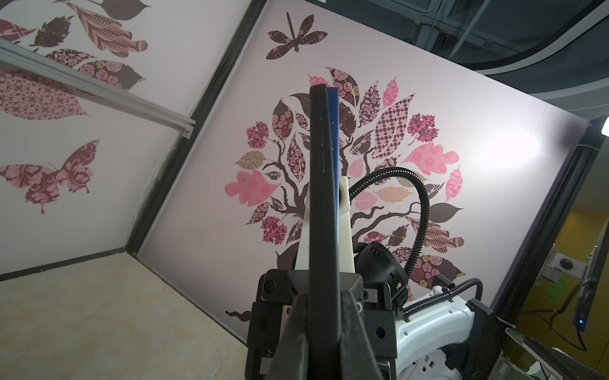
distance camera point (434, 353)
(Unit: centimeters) 40.8 cm
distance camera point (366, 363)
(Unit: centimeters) 6.4 cm
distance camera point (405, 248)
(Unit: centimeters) 70.6 cm
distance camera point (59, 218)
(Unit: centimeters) 66.1 cm
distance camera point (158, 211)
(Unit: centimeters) 88.6 cm
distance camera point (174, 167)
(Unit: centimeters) 86.4 cm
